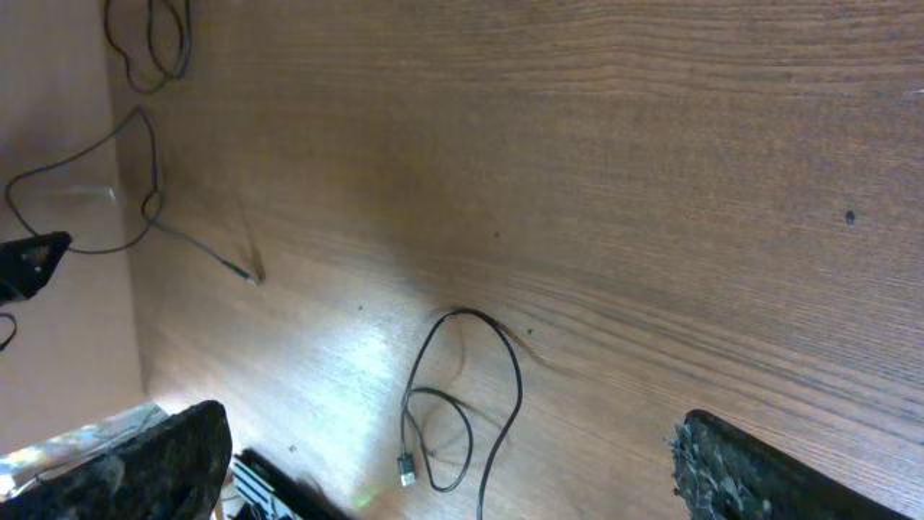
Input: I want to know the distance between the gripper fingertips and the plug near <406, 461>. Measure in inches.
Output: Around 15.8 inches, I'd say.
